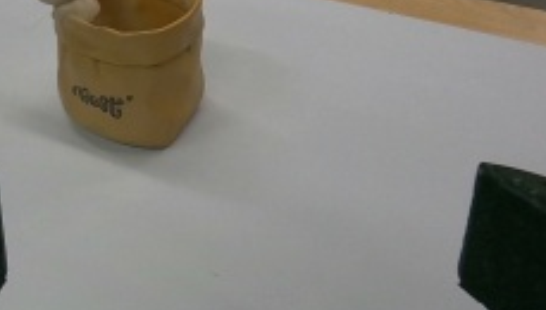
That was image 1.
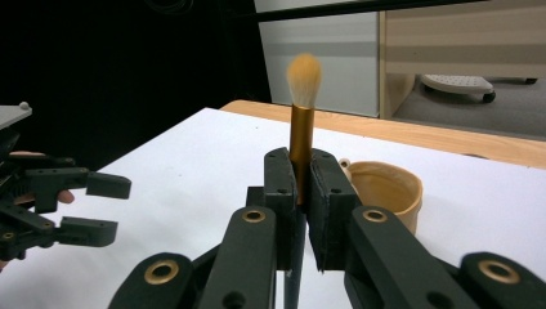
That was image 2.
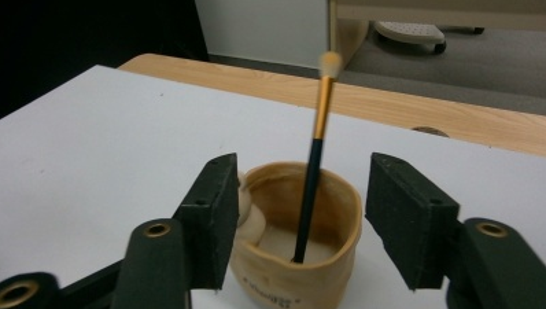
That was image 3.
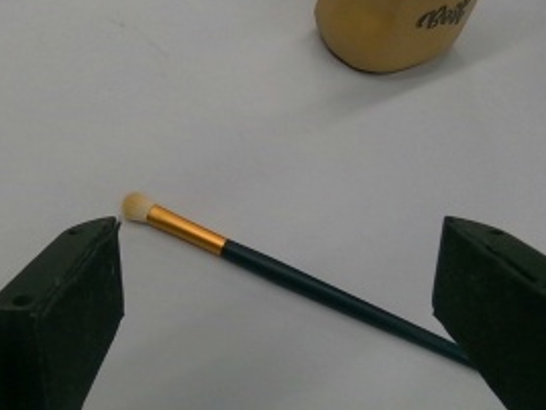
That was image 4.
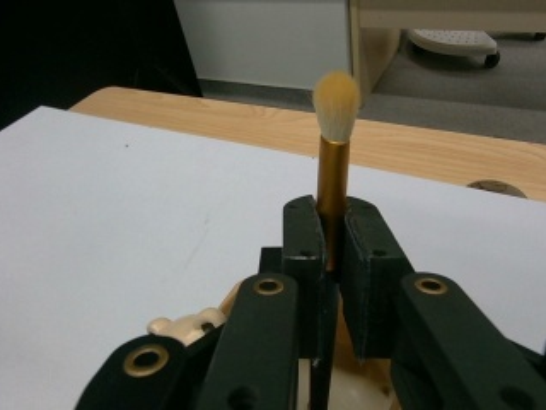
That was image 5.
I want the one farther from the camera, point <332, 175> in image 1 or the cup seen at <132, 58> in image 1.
point <332, 175> in image 1
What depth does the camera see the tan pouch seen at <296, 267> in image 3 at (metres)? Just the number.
0.138
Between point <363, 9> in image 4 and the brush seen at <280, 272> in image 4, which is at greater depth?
point <363, 9> in image 4
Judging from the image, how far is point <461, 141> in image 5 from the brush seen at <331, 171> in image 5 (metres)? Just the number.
0.289
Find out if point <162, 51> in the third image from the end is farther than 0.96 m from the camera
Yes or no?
yes
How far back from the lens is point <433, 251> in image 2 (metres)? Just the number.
0.262
